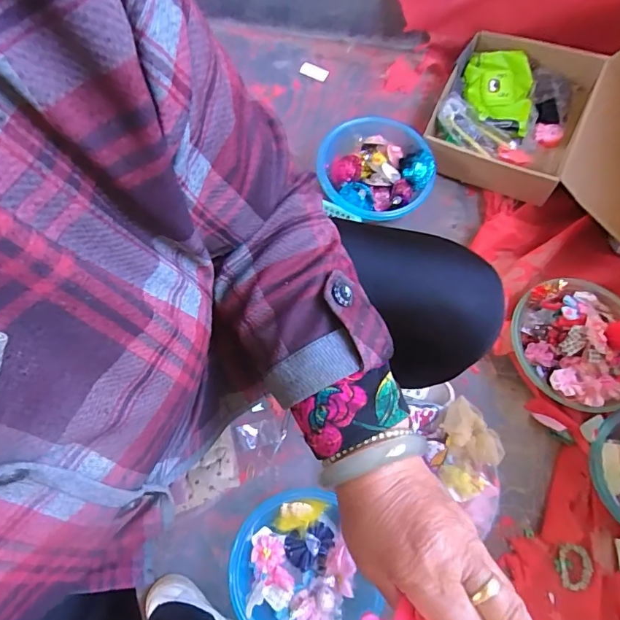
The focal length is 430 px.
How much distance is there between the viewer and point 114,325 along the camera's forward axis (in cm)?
18.2

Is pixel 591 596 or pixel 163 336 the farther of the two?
pixel 591 596

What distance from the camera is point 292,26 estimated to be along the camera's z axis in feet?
3.428

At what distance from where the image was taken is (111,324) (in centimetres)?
18.1

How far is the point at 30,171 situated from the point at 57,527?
0.160m

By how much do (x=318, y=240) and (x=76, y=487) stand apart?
0.684 feet

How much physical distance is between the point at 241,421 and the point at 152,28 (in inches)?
26.74

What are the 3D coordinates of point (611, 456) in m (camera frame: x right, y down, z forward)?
(0.511, 0.251, 0.751)

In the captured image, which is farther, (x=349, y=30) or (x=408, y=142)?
(x=349, y=30)

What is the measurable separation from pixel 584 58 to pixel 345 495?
1.049m

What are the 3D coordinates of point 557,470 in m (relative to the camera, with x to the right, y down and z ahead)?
(0.421, 0.276, 0.748)

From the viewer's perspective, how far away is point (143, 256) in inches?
7.88

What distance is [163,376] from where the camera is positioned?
220 mm

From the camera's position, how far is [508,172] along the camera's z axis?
866mm

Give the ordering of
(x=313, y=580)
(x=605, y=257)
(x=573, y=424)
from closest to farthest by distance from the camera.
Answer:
(x=313, y=580)
(x=573, y=424)
(x=605, y=257)

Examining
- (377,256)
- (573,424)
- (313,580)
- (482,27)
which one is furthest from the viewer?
(482,27)

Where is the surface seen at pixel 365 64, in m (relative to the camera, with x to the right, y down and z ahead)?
(0.125, -0.557, 1.029)

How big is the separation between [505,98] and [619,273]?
16.66 inches

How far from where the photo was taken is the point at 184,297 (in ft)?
0.764

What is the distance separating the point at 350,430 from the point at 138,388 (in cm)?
13.1

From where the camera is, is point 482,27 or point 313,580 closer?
point 313,580

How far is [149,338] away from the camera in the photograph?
203 millimetres

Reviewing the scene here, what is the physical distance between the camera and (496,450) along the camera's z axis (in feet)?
2.174
